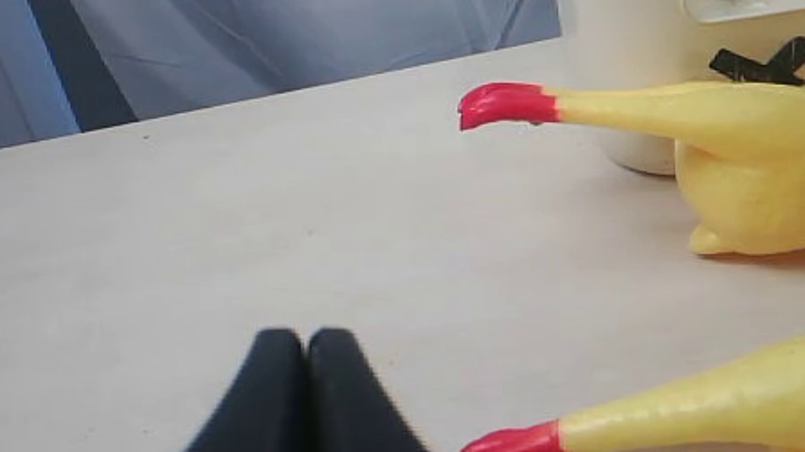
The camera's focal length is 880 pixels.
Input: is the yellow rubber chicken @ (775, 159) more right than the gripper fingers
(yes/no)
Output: yes
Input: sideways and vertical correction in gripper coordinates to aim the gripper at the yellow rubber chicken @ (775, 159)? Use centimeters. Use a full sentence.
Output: It's 20.1 cm to the right and 6.4 cm down in the gripper's frame.
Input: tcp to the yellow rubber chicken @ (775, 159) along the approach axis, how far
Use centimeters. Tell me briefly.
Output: 25.5 cm ahead.
